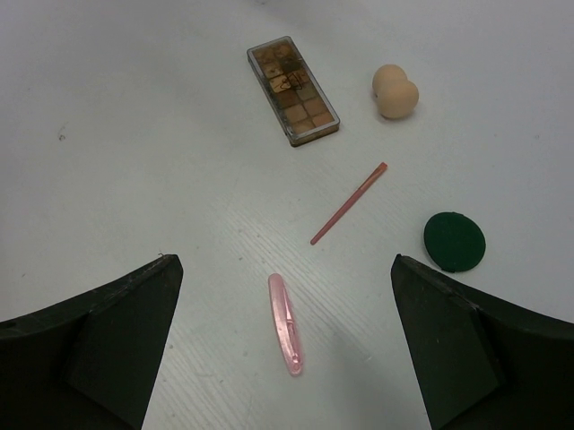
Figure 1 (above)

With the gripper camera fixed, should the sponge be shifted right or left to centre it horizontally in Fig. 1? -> left
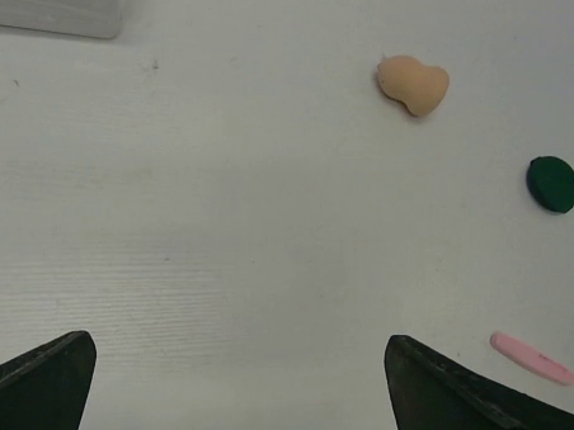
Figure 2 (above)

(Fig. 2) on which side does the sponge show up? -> right
